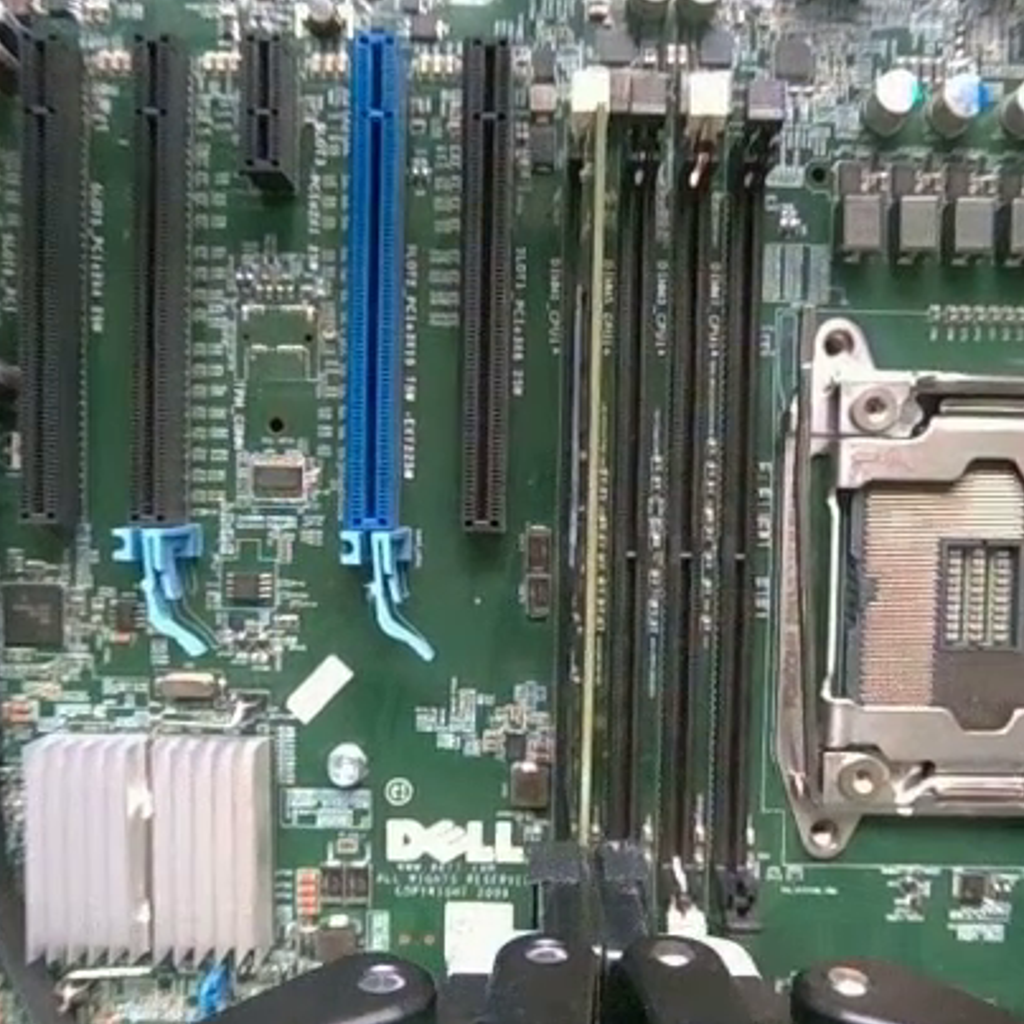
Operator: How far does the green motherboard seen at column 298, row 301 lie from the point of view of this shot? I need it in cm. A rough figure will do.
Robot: 19 cm
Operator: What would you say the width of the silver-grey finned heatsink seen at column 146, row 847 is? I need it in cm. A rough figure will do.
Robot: 4 cm
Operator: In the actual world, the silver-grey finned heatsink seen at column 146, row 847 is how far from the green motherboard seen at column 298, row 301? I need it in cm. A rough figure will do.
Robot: 11 cm
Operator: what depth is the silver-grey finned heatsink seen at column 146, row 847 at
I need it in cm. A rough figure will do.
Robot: 19 cm
